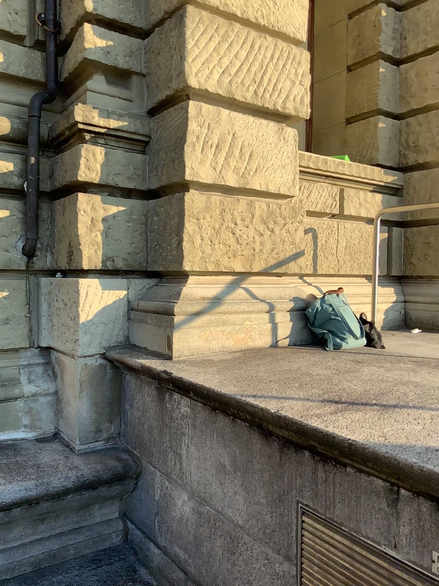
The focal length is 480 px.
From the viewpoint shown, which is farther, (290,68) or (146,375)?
(290,68)

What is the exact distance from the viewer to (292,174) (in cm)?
315

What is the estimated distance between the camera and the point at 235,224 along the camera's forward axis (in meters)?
2.91

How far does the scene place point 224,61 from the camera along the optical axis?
2.82 meters

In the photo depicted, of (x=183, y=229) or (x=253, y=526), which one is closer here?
(x=253, y=526)

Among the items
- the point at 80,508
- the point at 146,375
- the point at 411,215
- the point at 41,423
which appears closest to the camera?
the point at 146,375

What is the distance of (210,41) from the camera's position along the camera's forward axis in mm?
2760

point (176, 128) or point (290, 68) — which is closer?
point (176, 128)

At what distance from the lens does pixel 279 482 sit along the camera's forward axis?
182 centimetres

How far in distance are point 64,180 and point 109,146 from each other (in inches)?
18.7

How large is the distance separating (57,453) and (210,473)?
3.51ft

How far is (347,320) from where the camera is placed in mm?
3031

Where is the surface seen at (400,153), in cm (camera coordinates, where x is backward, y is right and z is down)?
(-454, 170, -125)

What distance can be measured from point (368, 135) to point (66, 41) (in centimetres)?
280

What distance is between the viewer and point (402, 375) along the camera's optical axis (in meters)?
2.09

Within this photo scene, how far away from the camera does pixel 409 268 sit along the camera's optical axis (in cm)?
451

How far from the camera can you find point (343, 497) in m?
1.57

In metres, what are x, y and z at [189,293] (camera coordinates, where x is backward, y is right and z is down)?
(-2.70, -0.16, 0.04)

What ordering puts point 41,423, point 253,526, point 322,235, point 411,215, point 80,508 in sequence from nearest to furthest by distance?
1. point 253,526
2. point 80,508
3. point 41,423
4. point 322,235
5. point 411,215

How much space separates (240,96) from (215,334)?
56.0 inches

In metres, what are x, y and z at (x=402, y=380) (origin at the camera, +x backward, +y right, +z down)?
(-2.01, 0.76, 0.39)

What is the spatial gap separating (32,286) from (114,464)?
4.02ft

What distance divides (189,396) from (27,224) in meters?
1.66
